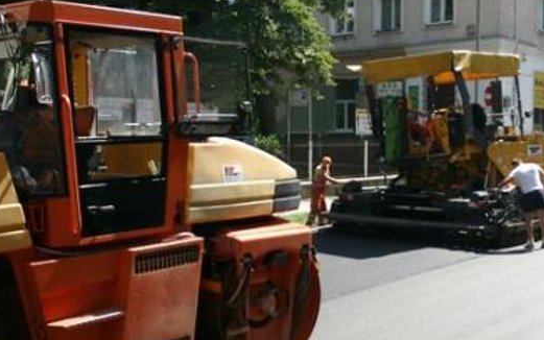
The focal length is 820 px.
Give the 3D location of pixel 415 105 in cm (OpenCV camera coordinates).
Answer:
(278, -125, 1590)

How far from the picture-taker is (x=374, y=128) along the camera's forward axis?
1592 cm

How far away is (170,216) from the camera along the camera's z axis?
5950mm

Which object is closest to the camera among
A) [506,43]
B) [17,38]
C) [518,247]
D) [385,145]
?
[17,38]

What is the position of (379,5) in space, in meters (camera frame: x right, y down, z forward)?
(4.95, -7.54, 38.02)

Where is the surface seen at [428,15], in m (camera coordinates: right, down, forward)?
(6.87, -6.80, 36.07)

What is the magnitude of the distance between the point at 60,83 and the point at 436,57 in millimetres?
9684

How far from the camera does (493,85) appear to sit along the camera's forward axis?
15.6 metres

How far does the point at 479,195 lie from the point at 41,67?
9.40m

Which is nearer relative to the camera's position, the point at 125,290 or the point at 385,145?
the point at 125,290

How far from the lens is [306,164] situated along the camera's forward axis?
84.7 feet

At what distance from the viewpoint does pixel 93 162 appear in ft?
18.2

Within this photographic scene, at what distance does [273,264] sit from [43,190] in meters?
2.04

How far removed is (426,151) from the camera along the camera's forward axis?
50.6ft

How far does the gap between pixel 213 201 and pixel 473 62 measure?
360 inches

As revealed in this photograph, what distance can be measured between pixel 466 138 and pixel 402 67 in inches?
69.1

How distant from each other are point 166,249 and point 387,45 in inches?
1288

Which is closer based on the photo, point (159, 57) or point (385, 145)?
point (159, 57)

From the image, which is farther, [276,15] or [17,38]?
[276,15]

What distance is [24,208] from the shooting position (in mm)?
5349

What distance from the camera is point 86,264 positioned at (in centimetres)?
540

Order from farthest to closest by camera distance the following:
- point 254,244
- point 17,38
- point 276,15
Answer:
point 276,15, point 254,244, point 17,38

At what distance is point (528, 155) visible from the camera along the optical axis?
14947 mm
